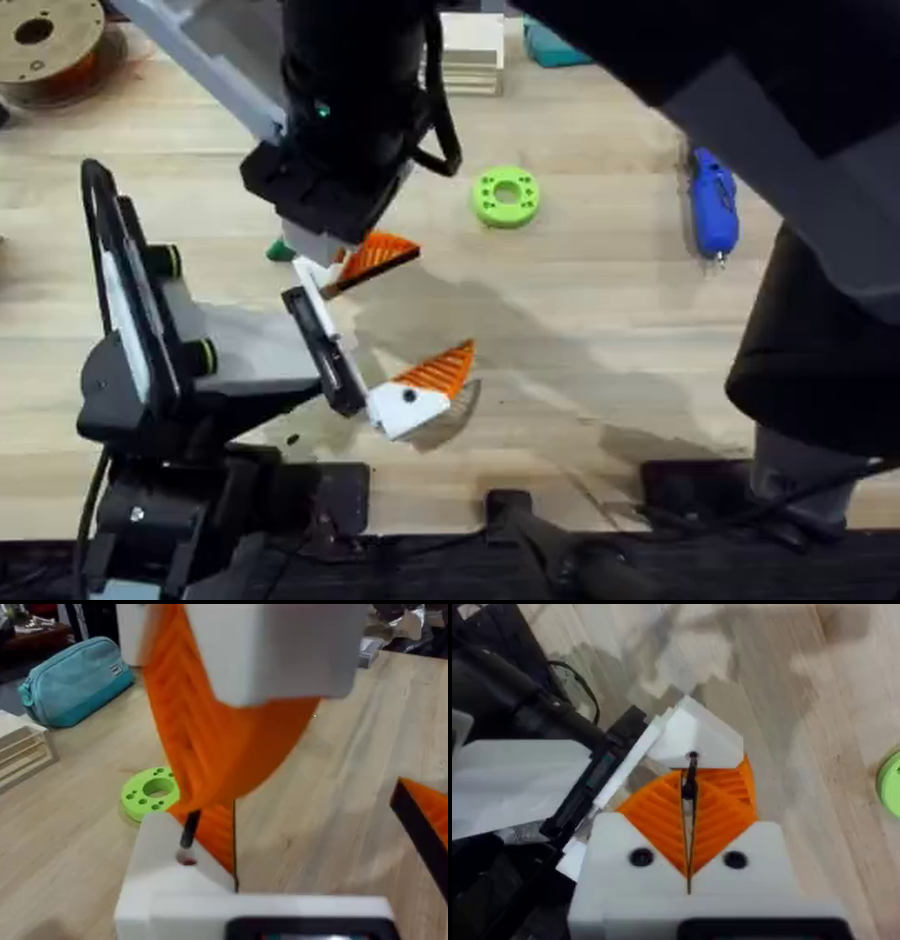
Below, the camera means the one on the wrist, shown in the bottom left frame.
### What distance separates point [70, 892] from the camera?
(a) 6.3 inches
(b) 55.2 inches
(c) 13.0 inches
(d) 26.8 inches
c

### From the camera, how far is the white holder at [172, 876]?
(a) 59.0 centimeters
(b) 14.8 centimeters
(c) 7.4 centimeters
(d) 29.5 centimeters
b

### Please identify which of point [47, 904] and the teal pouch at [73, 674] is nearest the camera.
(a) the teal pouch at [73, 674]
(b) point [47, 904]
b

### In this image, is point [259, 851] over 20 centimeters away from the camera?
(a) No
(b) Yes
b

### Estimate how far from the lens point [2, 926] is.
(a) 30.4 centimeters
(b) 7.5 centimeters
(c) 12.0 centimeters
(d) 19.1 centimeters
a

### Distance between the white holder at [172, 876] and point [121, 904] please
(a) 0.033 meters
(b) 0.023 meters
a

